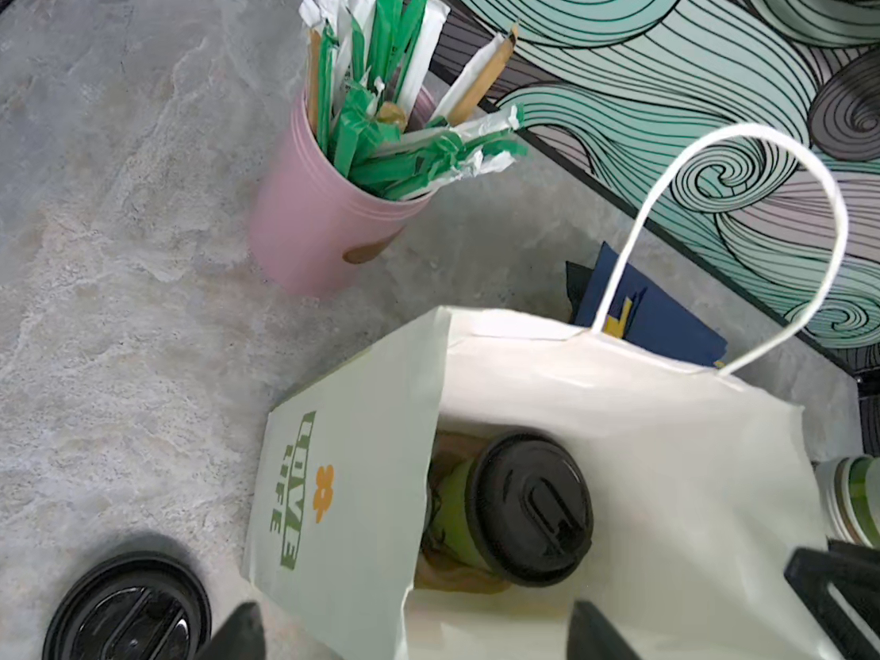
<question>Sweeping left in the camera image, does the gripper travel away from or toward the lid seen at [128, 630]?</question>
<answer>toward</answer>
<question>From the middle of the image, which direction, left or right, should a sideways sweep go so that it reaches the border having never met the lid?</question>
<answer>right</answer>
